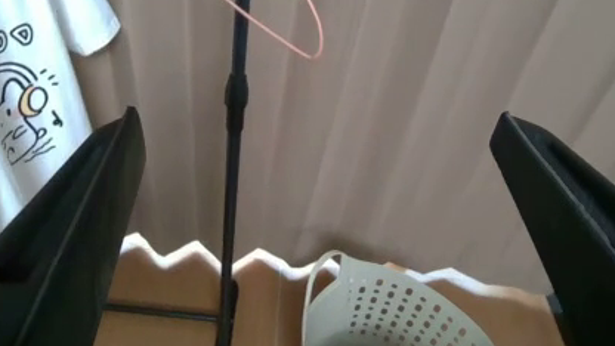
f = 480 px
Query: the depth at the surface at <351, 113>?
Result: The depth is 103.4 cm.
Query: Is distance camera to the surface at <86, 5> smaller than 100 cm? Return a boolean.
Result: True
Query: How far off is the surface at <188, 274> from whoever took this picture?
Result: It's about 135.1 cm away.
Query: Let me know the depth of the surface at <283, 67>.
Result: About 96.1 cm from the camera.
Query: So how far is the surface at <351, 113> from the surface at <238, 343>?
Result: Close to 65.8 cm.
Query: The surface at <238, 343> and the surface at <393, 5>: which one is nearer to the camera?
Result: The surface at <393, 5> is in front.
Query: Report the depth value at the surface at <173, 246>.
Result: Somewhere near 136.0 cm.
